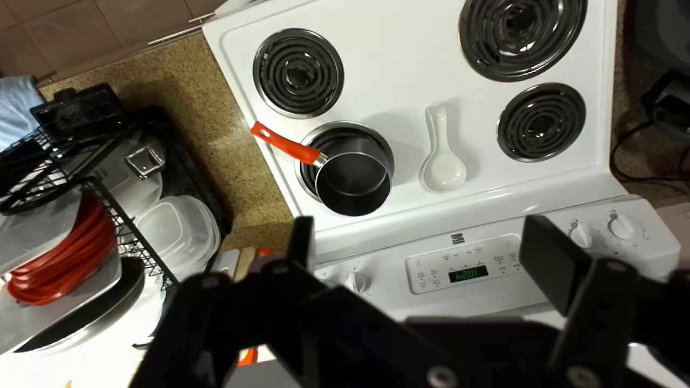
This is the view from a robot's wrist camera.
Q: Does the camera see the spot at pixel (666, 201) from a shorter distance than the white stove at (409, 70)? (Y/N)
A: N
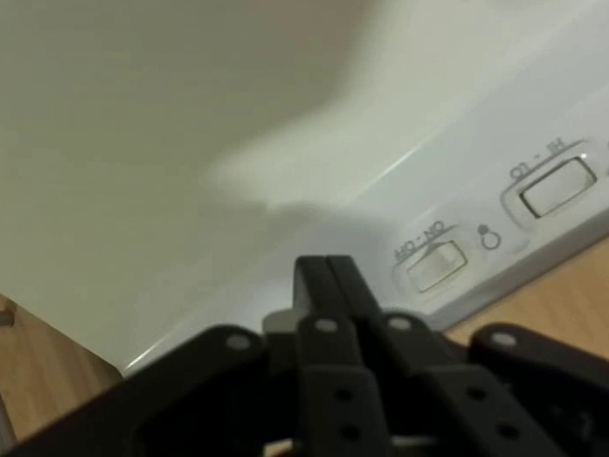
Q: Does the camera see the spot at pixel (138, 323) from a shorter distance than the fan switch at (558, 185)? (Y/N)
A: N
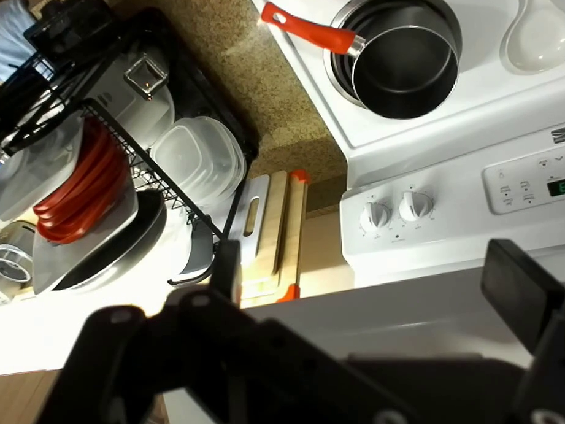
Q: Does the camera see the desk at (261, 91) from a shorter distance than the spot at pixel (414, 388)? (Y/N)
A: N
